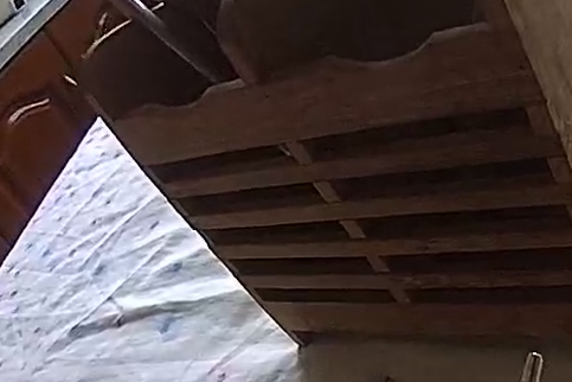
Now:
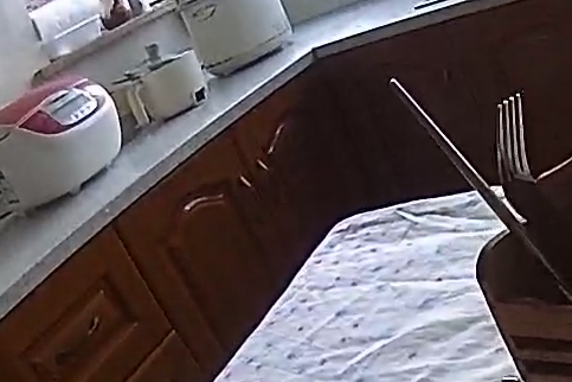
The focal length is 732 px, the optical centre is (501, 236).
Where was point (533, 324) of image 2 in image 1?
[162, 142]
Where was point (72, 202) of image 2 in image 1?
out of view
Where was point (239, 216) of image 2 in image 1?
[69, 119]
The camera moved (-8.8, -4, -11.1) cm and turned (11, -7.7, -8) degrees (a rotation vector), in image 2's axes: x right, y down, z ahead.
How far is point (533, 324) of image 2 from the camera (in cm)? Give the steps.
In image 1: (162, 142)
Lens distortion: too large to triangulate
Depth ≈ 33.3 cm
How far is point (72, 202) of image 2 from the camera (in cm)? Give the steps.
In image 1: out of view, so can't triangulate
Depth ≈ 121.6 cm
